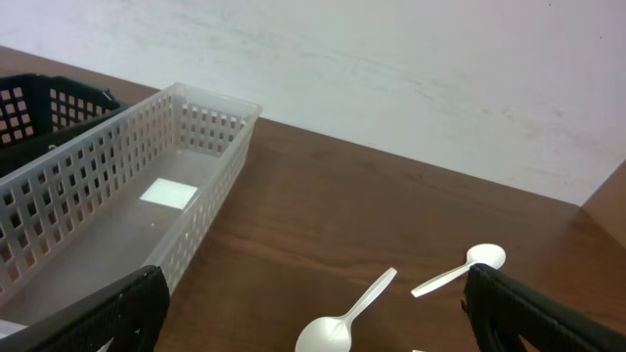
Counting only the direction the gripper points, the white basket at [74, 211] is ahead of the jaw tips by 7 in.
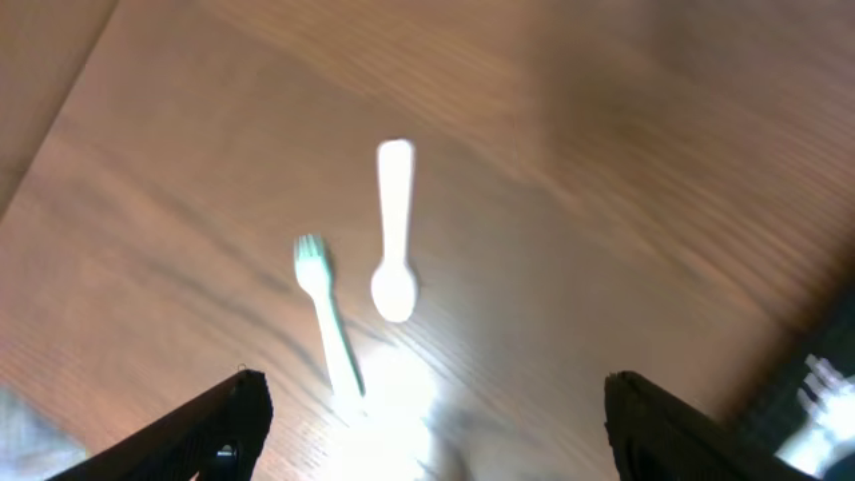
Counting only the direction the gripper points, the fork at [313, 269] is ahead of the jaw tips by 11 in.
